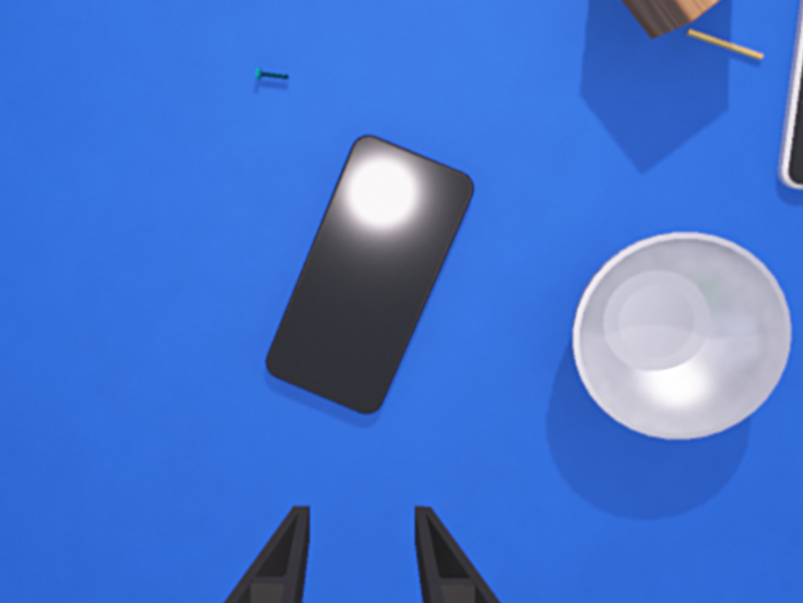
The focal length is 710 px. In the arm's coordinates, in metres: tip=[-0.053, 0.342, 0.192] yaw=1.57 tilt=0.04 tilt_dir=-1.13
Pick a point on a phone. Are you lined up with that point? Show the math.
Phone: at (369, 273)
Where the gripper would land: (379, 274)
Error right in the picture ≈ -0.006 m
Error up in the picture ≈ 0.001 m
Picture right, in the arm's axes = (cos(yaw), sin(yaw)) = (cos(1.57), sin(1.57)) = (0.001, 1.000)
Picture up, in the arm's axes = (-sin(yaw), cos(yaw)) = (-1.000, 0.001)
Move = error right × picture right + error up × picture up = -0.006 × (0.001, 1.000) + 0.001 × (-1.000, 0.001) = (-0.001, -0.006) m
Target = tip + move = (-0.053, 0.342) + (-0.001, -0.006) = (-0.054, 0.336) m
Distance to move = √((-0.001)² + (-0.006)²) = 0.006 m
Lined up (within 0.02 m)? 0.006 < 0.02, so yes
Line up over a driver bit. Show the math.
Driver bit: at (723, 44)
Where the gripper would land: (379, 274)
Error right in the picture ≈ 0.192 m
Error up in the picture ≈ 0.131 m
Picture right, in the arm's axes = (cos(yaw), sin(yaw)) = (cos(1.57), sin(1.57)) = (0.001, 1.000)
Picture up, in the arm's axes = (-sin(yaw), cos(yaw)) = (-1.000, 0.001)
Move = error right × picture right + error up × picture up = 0.192 × (0.001, 1.000) + 0.131 × (-1.000, 0.001) = (-0.131, 0.192) m
Target = tip + move = (-0.053, 0.342) + (-0.131, 0.192) = (-0.184, 0.534) m
Distance to move = √((-0.131)² + 0.192²) = 0.232 m
Lined up before moving (within 0.02 m)? 0.232 ≥ 0.02, so no
